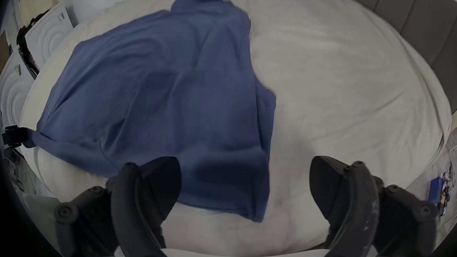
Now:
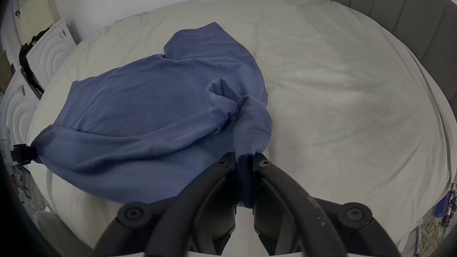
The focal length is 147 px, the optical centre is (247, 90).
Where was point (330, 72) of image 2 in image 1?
[310, 29]
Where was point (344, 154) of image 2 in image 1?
[326, 82]
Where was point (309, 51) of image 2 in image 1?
[293, 16]
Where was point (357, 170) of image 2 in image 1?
[341, 97]
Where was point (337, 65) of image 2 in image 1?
[317, 26]
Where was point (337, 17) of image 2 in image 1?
out of view
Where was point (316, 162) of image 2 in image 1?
[300, 83]
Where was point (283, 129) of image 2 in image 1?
[269, 59]
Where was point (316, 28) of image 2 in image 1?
[301, 3]
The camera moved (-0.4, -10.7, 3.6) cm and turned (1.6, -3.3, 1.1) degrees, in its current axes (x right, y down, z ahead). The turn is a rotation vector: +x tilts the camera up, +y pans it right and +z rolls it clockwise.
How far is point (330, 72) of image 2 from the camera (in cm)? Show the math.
In image 1: (310, 29)
Lens distortion: too large to triangulate
Estimated depth: about 28.1 cm
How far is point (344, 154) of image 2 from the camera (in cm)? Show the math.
In image 1: (326, 82)
Lens distortion: too large to triangulate
Estimated depth: about 17.8 cm
